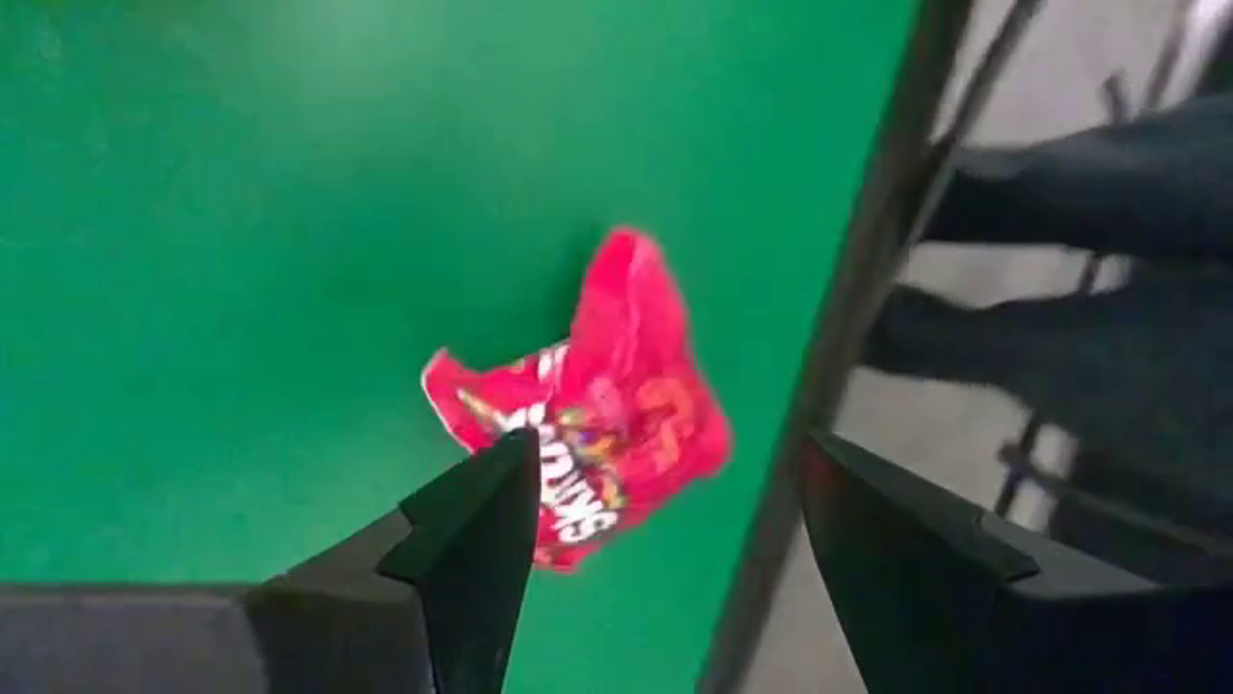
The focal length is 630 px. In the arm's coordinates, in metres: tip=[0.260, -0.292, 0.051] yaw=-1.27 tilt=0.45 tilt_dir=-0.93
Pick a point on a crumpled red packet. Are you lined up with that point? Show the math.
Crumpled red packet: pixel (577, 417)
Spot straight below the gripper: (599, 407)
Offset right in the image ≈ -0.006 m
Offset up in the image ≈ -0.001 m
Image right, in the arm's axes = (cos(yaw), sin(yaw)) = (cos(-1.27), sin(-1.27)) = (0.296, -0.955)
Image up, in the arm's axes = (-sin(yaw), cos(yaw)) = (0.955, 0.296)
Move = offset right × image right + offset up × image up = -0.006 × (0.296, -0.955) + (-0.001) × (0.955, 0.296) = (-0.003, 0.005) m
Target = tip + move = (0.260, -0.292) + (-0.003, 0.005) = (0.257, -0.287) m
Distance to move = √((-0.003)² + 0.005²) = 0.006 m
Lined up (within 0.02 m)? 0.006 < 0.02, so yes
